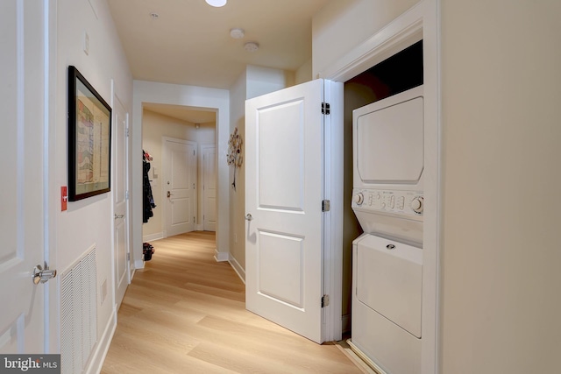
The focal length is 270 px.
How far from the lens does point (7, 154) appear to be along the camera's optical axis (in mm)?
793

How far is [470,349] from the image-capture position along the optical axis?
1054 mm

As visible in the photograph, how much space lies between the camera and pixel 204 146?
6.76 meters

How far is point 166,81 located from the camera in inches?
147

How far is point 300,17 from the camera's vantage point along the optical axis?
226 centimetres

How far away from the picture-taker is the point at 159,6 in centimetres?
211

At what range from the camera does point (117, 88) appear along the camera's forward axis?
2.46m

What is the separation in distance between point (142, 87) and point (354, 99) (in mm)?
2898

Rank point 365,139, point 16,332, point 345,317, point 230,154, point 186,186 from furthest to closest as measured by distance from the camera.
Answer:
point 186,186, point 230,154, point 345,317, point 365,139, point 16,332

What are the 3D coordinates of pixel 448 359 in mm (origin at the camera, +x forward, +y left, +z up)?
(1140, -700, -720)

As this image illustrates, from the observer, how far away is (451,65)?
1114 millimetres

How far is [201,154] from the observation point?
6.78 metres

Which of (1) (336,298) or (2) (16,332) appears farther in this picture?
(1) (336,298)

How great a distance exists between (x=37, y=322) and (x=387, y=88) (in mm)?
2728

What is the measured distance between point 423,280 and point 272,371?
3.76 feet

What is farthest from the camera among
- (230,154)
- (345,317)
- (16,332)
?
(230,154)

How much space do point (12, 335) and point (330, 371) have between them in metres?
1.64

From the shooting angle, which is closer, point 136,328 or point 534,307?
point 534,307

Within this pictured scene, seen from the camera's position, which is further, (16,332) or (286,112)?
(286,112)

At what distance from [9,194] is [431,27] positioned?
1666 millimetres

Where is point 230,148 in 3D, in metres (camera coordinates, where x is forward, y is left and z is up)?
(3.93, 0.73, 0.56)

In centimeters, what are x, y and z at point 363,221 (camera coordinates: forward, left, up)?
(195, -59, -24)

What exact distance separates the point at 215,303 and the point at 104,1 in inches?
106
